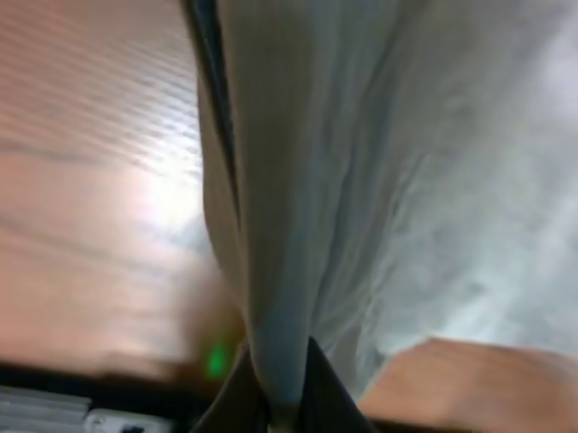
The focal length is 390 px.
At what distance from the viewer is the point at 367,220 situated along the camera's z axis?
0.837 feet

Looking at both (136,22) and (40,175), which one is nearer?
(136,22)

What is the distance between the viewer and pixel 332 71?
20.4 cm

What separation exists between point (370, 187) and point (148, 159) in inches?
5.30

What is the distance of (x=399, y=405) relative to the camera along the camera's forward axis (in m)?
0.385

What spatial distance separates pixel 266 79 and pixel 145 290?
17.5cm

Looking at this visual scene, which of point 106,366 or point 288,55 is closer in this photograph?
point 288,55

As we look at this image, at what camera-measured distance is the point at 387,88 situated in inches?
8.42

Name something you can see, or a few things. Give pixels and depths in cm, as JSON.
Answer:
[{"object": "cloth", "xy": [400, 181], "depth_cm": 24.6}]

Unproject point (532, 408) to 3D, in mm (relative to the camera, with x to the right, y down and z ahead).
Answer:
(255, 201, 409)

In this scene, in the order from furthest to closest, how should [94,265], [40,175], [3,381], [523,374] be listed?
[523,374]
[3,381]
[94,265]
[40,175]

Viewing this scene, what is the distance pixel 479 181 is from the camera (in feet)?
0.835

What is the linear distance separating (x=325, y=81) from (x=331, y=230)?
0.092 meters

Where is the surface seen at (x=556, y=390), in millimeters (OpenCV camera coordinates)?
(270, 176, 395)

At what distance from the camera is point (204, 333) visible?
0.310 m

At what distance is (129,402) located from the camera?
338mm

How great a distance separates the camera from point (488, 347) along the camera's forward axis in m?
0.348

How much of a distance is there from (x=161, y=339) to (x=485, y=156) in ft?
0.887
